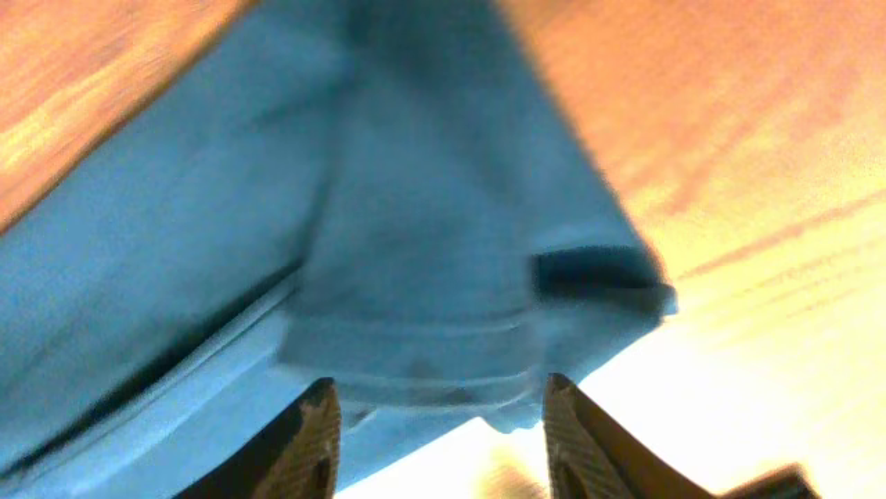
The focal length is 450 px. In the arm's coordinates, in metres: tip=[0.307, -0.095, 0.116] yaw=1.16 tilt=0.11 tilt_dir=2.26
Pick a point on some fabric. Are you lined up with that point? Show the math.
Fabric: pixel (342, 219)
Where the gripper would land: (428, 257)
Error right in the image: about -0.036 m
Error up in the image: about 0.013 m
Image right, in the arm's axes = (cos(yaw), sin(yaw)) = (cos(1.16), sin(1.16)) = (0.399, 0.917)
Image up, in the arm's axes = (-sin(yaw), cos(yaw)) = (-0.917, 0.399)
Move = error right * image right + error up * image up = -0.036 * (0.399, 0.917) + 0.013 * (-0.917, 0.399) = (-0.026, -0.028) m
Goal = tip + move = (0.307, -0.095) + (-0.026, -0.028) = (0.281, -0.123) m
Distance to move = sqrt((-0.026)^2 + (-0.028)^2) = 0.038 m
Lined up (within 0.02 m)? 0.038 >= 0.02, so no
